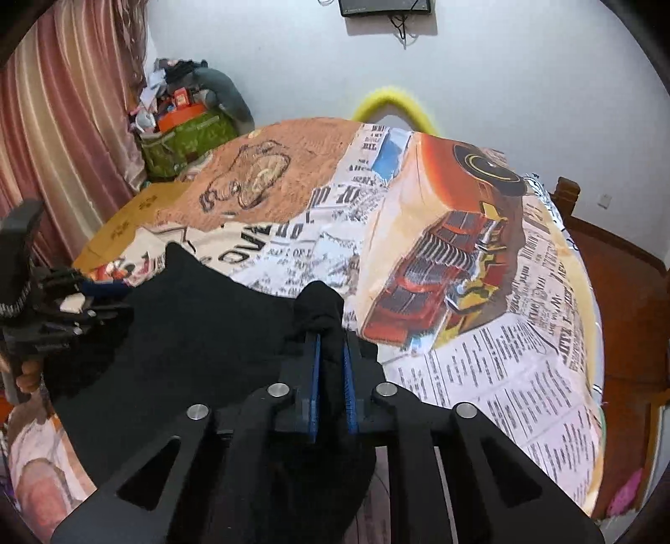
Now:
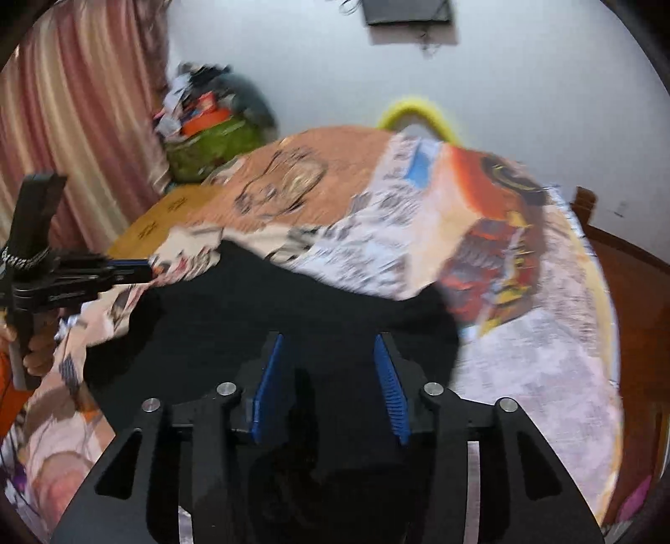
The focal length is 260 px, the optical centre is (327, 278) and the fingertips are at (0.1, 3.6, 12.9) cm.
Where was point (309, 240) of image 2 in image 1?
[263, 239]
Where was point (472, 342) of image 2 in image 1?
[427, 354]
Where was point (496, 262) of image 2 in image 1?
[461, 259]
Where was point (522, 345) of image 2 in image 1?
[488, 357]
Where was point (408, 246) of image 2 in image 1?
[362, 243]
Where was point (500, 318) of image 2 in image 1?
[462, 325]
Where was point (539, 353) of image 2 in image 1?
[508, 366]
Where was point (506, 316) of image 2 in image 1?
[470, 323]
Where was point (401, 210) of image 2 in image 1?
[360, 204]
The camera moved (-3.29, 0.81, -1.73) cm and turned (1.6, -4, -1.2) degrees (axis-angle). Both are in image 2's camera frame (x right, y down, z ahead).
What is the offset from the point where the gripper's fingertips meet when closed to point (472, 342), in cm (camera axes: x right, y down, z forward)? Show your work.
In image 1: (427, 354)
Lens distortion: too large to triangulate
Depth ~ 17.1 cm
Right of the camera ~ 11.0 cm
Down from the camera ~ 4.9 cm
From the fingertips = (right, down, depth) - fingertips = (11.0, 4.9, 17.1) - (0.1, 3.6, 12.9) = (10.9, 1.3, 4.2) cm
Between the fingers? no
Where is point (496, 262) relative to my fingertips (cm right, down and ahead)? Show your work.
In image 1: (461, 259)
Lens distortion: too large to triangulate
Depth ~ 21.9 cm
Right of the camera ~ 16.8 cm
Down from the camera ~ -1.6 cm
From the fingertips = (right, down, depth) - fingertips = (16.8, -1.6, 21.9) - (0.1, 3.6, 12.9) = (16.7, -5.2, 9.0) cm
Between the fingers? no
